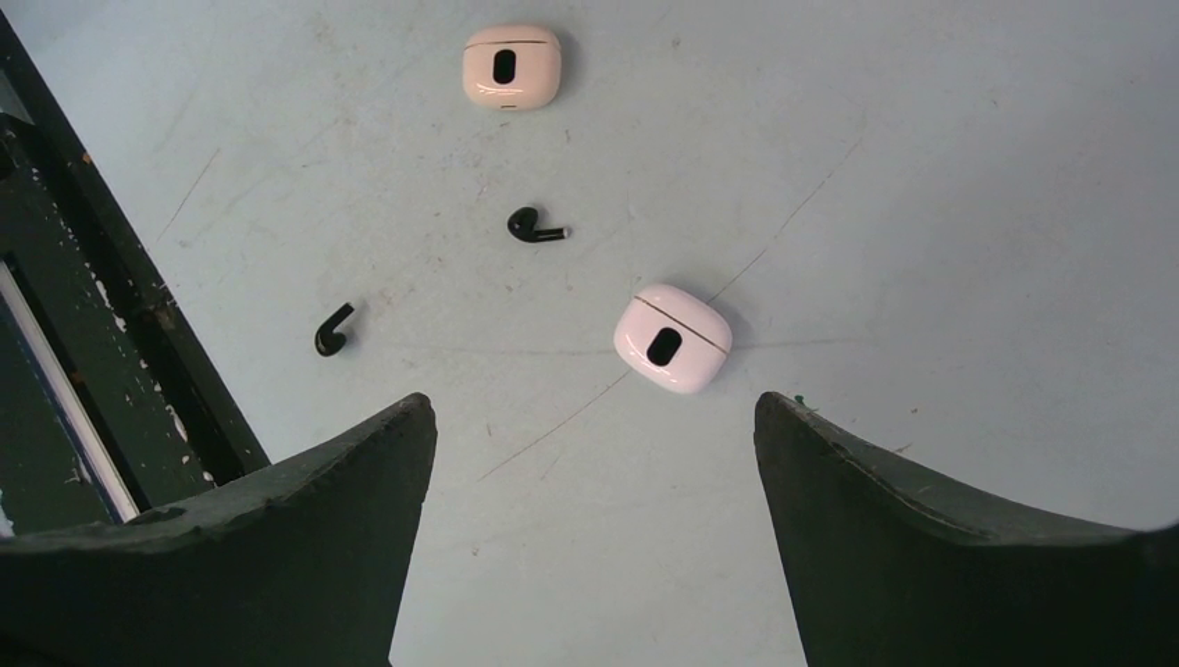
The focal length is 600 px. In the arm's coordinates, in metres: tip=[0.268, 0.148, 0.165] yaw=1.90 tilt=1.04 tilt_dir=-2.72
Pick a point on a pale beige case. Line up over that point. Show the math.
Pale beige case: at (526, 91)
Where the gripper would land: (642, 414)
Error right in the image ≈ -0.055 m
Error up in the image ≈ 0.169 m
Image right, in the arm's axes = (cos(yaw), sin(yaw)) = (cos(1.90), sin(1.90)) = (-0.323, 0.946)
Image up, in the arm's axes = (-sin(yaw), cos(yaw)) = (-0.946, -0.323)
Move = error right * image right + error up * image up = -0.055 * (-0.323, 0.946) + 0.169 * (-0.946, -0.323) = (-0.142, -0.107) m
Goal = tip + move = (0.268, 0.148) + (-0.142, -0.107) = (0.126, 0.041) m
Length of the move = sqrt((-0.142)^2 + (-0.107)^2) = 0.178 m
Lined up before moving (within 0.02 m)? 0.178 >= 0.02, so no
